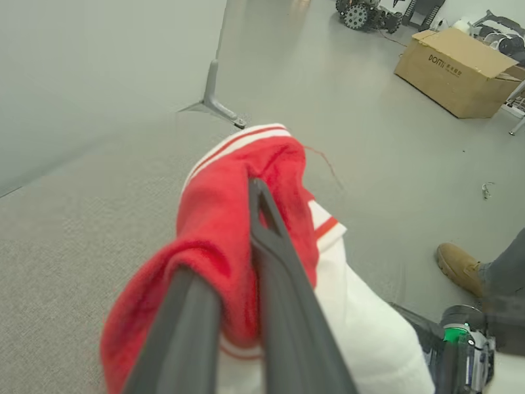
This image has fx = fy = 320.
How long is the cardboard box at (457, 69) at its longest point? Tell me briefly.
Roughly 69 centimetres.

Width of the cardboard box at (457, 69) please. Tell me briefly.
My estimate is 47 centimetres.

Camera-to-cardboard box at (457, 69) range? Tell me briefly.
Depth: 186 centimetres.

